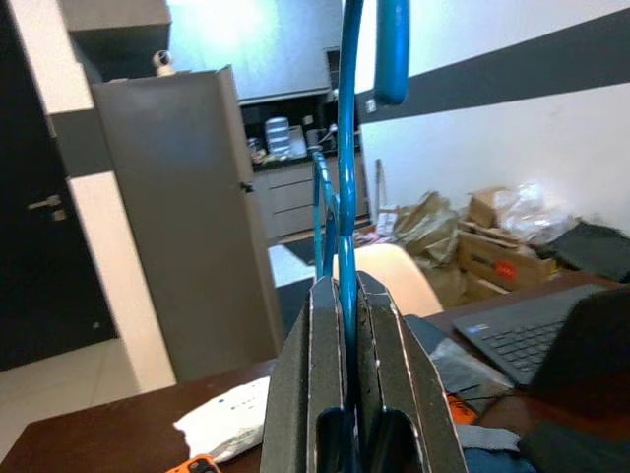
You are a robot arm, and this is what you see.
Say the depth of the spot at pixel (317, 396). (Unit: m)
Roughly 0.069 meters

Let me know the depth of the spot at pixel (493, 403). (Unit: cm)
Roughly 51.8 centimeters

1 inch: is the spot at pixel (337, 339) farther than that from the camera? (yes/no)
Yes

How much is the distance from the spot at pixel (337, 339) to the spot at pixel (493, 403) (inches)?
Roughly 20.8 inches

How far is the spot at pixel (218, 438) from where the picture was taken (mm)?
Roughly 484 millimeters

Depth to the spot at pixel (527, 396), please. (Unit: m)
Roughly 0.521 meters

